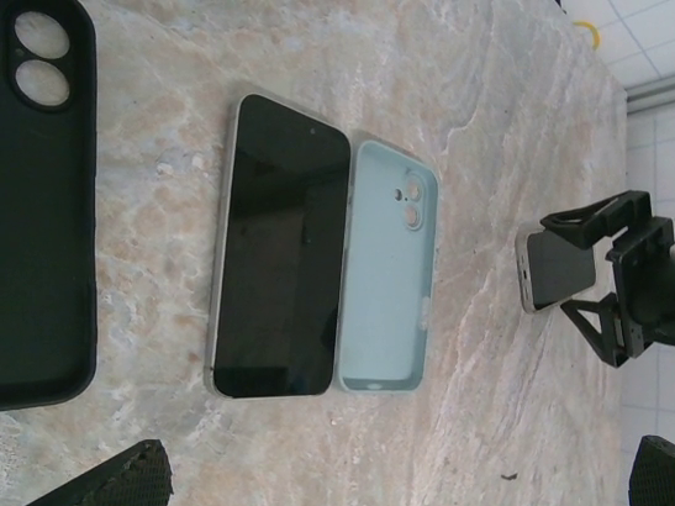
(1) Which lies at a greater distance from the gripper's fingertips, the dark phone or the empty pale blue case near [386, 282]?
Solution: The empty pale blue case.
(2) To bring the black case near [43, 198] to the dark phone, is the motion to the right or to the left in the image?
Solution: Right.
(3) In the image, is the black case near [43, 198] up or down from the empty pale blue case near [386, 282]?
Solution: Up.
